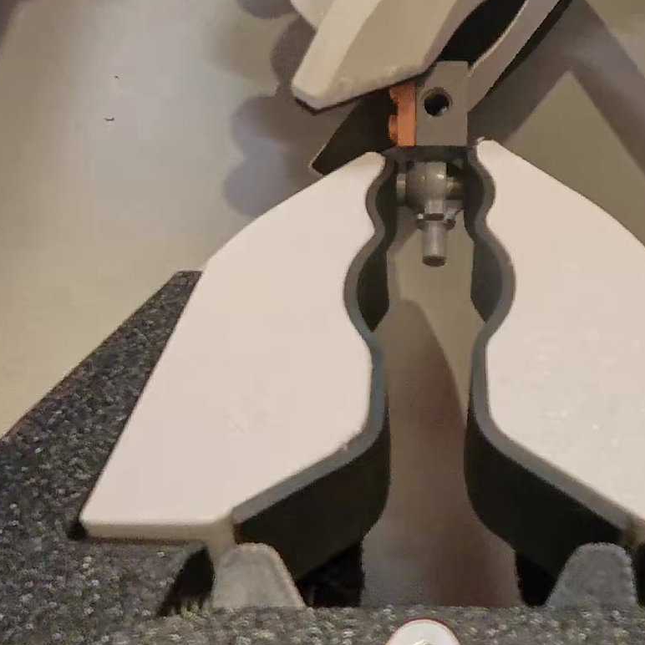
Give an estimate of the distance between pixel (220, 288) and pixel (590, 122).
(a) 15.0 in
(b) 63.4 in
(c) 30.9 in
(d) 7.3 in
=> (d)
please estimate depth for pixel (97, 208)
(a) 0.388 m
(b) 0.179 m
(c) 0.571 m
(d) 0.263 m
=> (b)
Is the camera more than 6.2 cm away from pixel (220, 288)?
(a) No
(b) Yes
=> (b)
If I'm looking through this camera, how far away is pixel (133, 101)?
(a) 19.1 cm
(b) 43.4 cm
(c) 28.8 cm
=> (a)
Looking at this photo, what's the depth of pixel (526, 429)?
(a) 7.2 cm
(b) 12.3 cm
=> (a)
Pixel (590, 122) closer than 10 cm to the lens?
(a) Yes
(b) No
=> (b)
